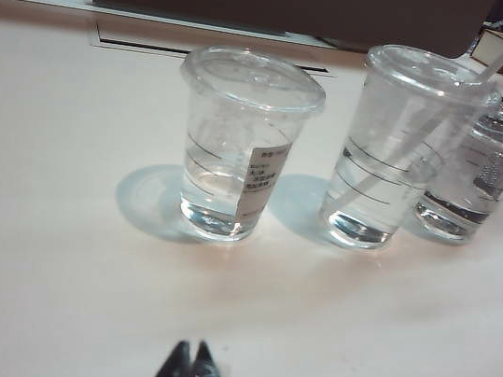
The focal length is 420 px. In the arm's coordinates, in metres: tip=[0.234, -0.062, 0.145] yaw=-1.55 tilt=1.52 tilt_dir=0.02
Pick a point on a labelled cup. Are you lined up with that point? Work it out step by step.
Labelled cup: pixel (251, 103)
Where the gripper would land if lowered vertically: below the image
Error right in the image: about 0.018 m
Error up in the image: about 0.178 m
Image right, in the arm's axes = (cos(yaw), sin(yaw)) = (cos(-1.55), sin(-1.55)) = (0.021, -1.000)
Image up, in the arm's axes = (-sin(yaw), cos(yaw)) = (1.000, 0.021)
Move = error right * image right + error up * image up = 0.018 * (0.021, -1.000) + 0.178 * (1.000, 0.021) = (0.178, -0.014) m
New position = tip + move = (0.234, -0.062) + (0.178, -0.014) = (0.412, -0.076) m
Distance to move = sqrt(0.178^2 + (-0.014)^2) = 0.179 m
Lined up (within 0.02 m)? 0.179 >= 0.02, so no
